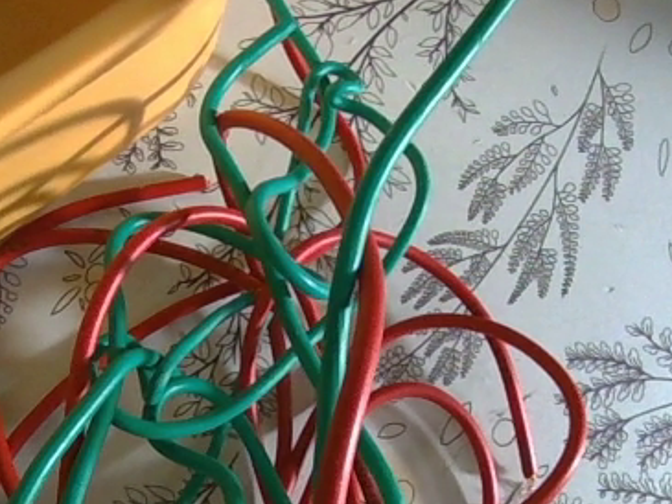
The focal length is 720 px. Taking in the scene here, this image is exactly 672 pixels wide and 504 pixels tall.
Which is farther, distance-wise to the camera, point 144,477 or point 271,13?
point 271,13

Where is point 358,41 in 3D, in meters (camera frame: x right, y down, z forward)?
(0.005, -0.051, 0.179)

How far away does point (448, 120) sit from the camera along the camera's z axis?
0.178 meters

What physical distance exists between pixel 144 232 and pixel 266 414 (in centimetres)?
4.6

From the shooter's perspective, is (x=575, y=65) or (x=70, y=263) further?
(x=575, y=65)

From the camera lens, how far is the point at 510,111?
0.182 meters

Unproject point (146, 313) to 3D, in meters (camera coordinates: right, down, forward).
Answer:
(-0.040, 0.013, 0.149)

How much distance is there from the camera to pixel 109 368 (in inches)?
4.73

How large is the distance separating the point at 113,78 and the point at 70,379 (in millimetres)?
52

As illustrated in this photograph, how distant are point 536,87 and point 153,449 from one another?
5.03 inches

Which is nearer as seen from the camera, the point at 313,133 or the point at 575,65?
the point at 313,133

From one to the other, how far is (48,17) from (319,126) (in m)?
0.065

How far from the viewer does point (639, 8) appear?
0.200 metres

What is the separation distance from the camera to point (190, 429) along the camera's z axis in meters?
0.130

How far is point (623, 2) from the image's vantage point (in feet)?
0.655

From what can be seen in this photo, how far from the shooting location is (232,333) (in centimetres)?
15.2

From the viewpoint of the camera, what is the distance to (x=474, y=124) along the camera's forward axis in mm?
179

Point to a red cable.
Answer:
(350, 389)
